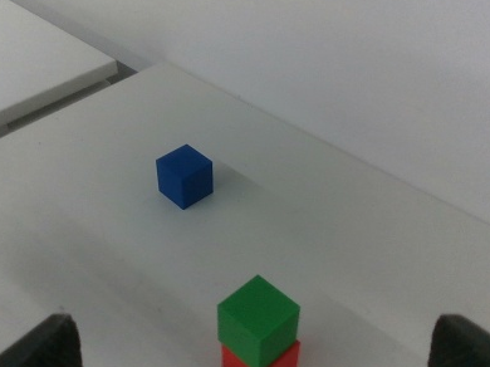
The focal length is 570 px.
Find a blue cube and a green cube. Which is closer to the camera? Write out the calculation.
Blue cube: pixel (184, 165), depth ≈ 67.2 cm
Green cube: pixel (256, 313), depth ≈ 45.7 cm
Compare the depths: 45.7 < 67.2
Closer: green cube
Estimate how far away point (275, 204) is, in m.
0.705
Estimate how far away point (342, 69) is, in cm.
72.0
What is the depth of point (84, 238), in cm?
65.7
